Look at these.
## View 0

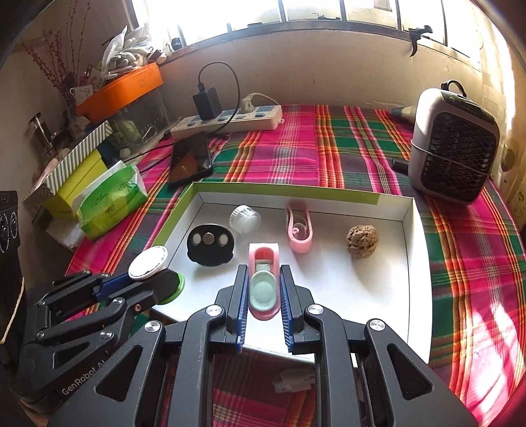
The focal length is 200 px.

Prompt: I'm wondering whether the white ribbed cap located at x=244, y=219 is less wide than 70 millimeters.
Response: Yes.

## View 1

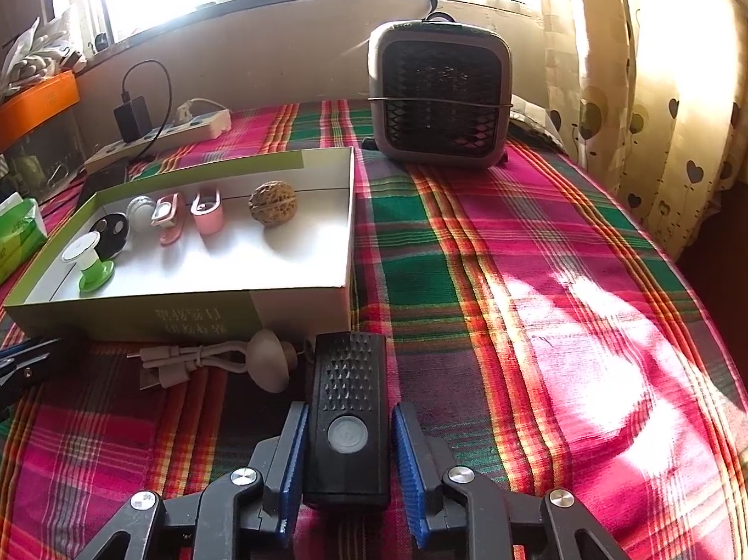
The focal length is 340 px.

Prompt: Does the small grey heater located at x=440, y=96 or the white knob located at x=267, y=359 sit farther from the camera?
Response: The small grey heater is farther.

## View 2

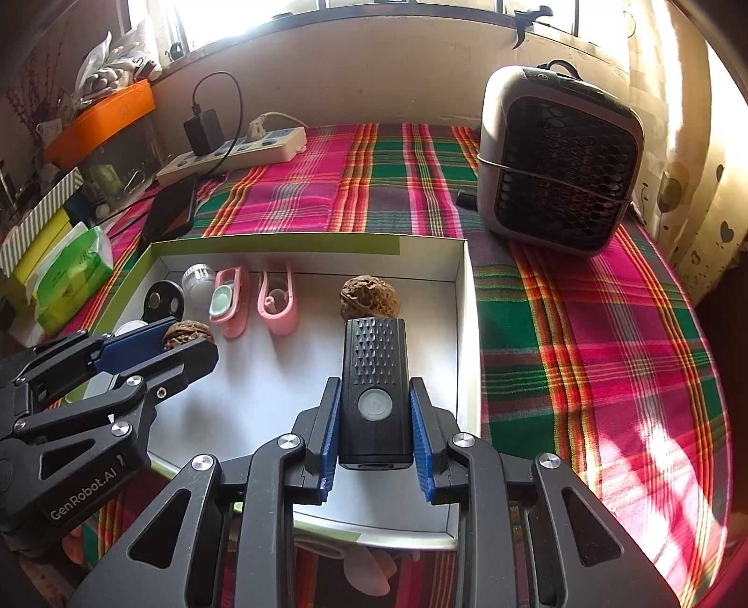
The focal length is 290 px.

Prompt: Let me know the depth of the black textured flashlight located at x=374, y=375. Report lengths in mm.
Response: Depth: 112 millimeters.

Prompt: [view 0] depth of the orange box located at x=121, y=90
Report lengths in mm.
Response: Roughly 311 millimeters from the viewpoint.

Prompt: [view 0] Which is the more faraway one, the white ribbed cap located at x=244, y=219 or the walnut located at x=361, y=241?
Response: The white ribbed cap is the farther one.

